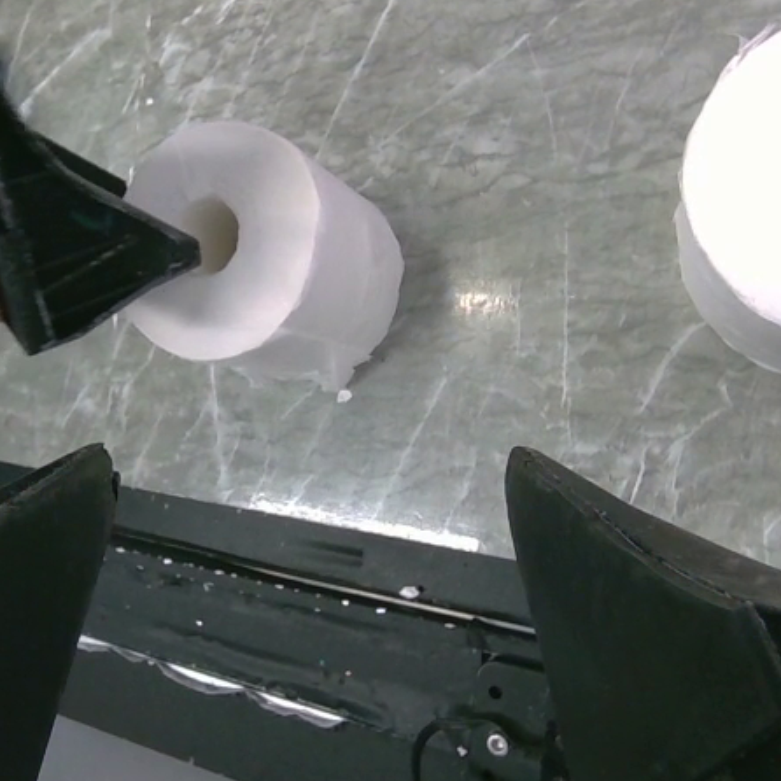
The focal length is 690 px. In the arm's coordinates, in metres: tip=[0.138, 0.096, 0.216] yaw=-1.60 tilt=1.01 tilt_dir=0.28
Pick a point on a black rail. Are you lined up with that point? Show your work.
Black rail: pixel (337, 613)
Spot straight below the gripper: (519, 442)
Error right in the image ≈ -0.099 m
Error up in the image ≈ -0.094 m
Image right, in the arm's axes = (cos(yaw), sin(yaw)) = (cos(-1.60), sin(-1.60)) = (-0.029, -1.000)
Image up, in the arm's axes = (-sin(yaw), cos(yaw)) = (1.000, -0.029)
Move = error right × image right + error up × image up = -0.099 × (-0.029, -1.000) + (-0.094) × (1.000, -0.029) = (-0.091, 0.102) m
New position = tip + move = (0.138, 0.096) + (-0.091, 0.102) = (0.047, 0.198) m
Length of the move = √((-0.091)² + 0.102²) = 0.137 m
Lined up (within 0.02 m)? 0.137 ≥ 0.02, so no
